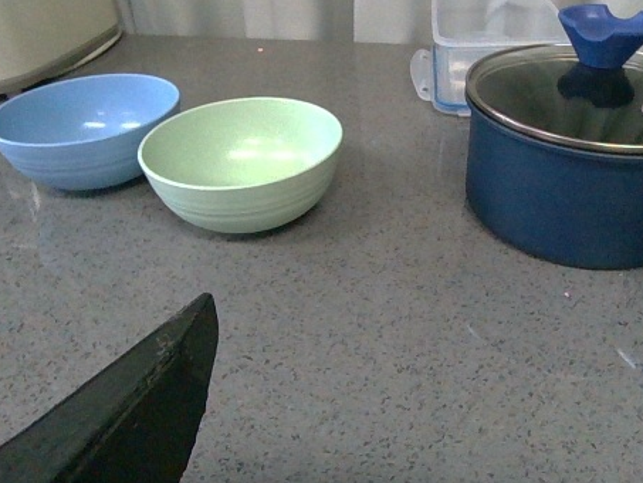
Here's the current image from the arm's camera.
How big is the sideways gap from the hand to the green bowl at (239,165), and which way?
left: 12.9 centimetres

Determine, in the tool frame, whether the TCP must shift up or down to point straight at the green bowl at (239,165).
down

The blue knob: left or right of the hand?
right

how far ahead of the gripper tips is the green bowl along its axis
31.4 centimetres

